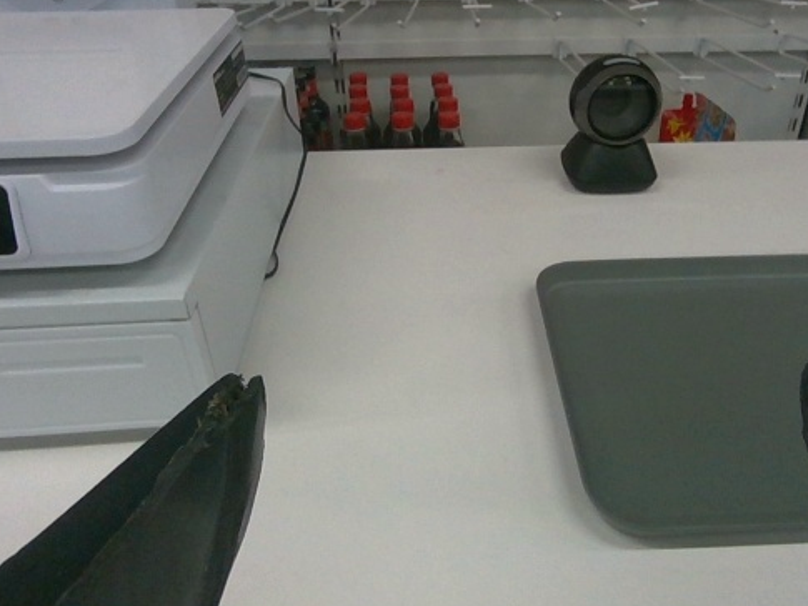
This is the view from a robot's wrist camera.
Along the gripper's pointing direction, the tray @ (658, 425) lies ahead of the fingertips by twenty-two centimetres.
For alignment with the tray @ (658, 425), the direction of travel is right.
